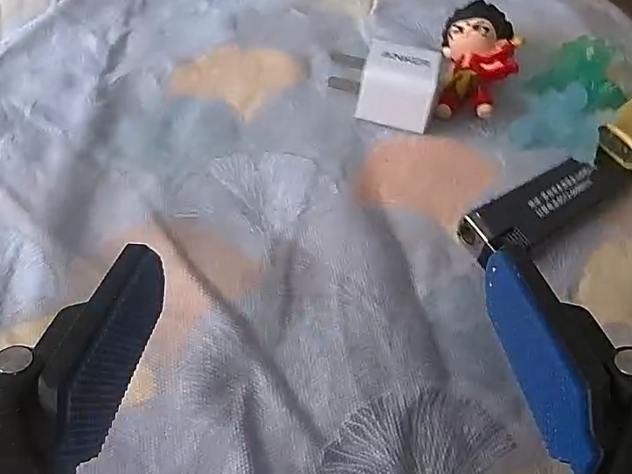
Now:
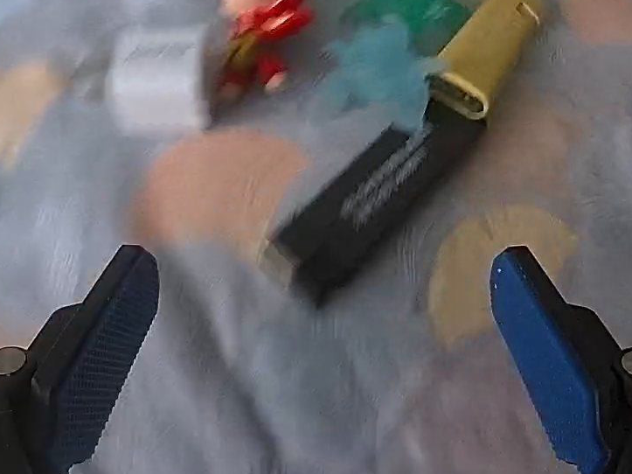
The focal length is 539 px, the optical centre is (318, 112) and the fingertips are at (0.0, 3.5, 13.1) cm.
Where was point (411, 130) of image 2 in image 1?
[584, 163]
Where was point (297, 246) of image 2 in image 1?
[491, 222]
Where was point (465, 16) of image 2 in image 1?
[624, 99]
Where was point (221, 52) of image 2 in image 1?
[446, 77]
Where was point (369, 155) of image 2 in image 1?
[552, 173]
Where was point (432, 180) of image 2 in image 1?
[591, 204]
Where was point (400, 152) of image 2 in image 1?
[574, 177]
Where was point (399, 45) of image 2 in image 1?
[579, 104]
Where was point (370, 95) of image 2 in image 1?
[551, 137]
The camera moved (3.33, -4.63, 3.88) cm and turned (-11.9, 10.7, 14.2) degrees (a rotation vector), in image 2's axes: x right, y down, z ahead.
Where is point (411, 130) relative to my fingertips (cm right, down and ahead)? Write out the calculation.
Same point in image 1: (584, 163)
Lens distortion: large, but it has little effect on this depth
Corrected for the turn = (584, 163) rotated by (11.9, -10.7, -14.2) degrees = (462, 1)
Disparity in y = 1 - 130 = -129 px
Pixels from centre = 1 - 112 = -111 px
Depth = (focal length · move down - pixels from centre · move ahead) / disparity = (539 · (-4.63) - (-111) · 3.88) / (-129) = (-2495.57 - (-430.68)) / (-129) = -2064.89 / (-129) = 16.0 cm
Right of the camera = (x - centre x) · depth / focal length = (411 - 318) · 16.0 / 539 = 2.8 cm
Down from the camera = (y - centre y) · depth / focal length = (130 - 112) · 16.0 / 539 = 0.5 cm
Offset = (right, down, depth) - fingertips = (2.8, 0.5, 16.0) - (0.0, 3.5, 13.1) = (2.8, -3.0, 2.9) cm
If I closed now, would that point be between the fingertips? no
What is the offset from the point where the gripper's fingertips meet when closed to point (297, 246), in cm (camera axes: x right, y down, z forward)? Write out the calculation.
Same point in image 1: (491, 222)
Lens distortion: small
Corrected for the turn = (491, 222) rotated by (11.9, -10.7, -14.2) degrees = (391, 76)
Disparity in y = 76 - 246 = -170 px
Pixels from centre = 76 - 112 = -36 px
Depth = (focal length · move down - pixels from centre · move ahead) / disparity = (539 · (-4.63) - (-36) · 3.88) / (-170) = (-2495.57 - (-139.68)) / (-170) = -2355.89 / (-170) = 13.9 cm
Right of the camera = (x - centre x) · depth / focal length = (297 - 318) · 13.9 / 539 = -0.5 cm
Down from the camera = (y - centre y) · depth / focal length = (246 - 112) · 13.9 / 539 = 3.5 cm
Offset = (right, down, depth) - fingertips = (-0.5, 3.5, 13.9) - (0.0, 3.5, 13.1) = (-0.5, 0.0, 0.8) cm
If I closed now, would that point be between the fingertips? maybe
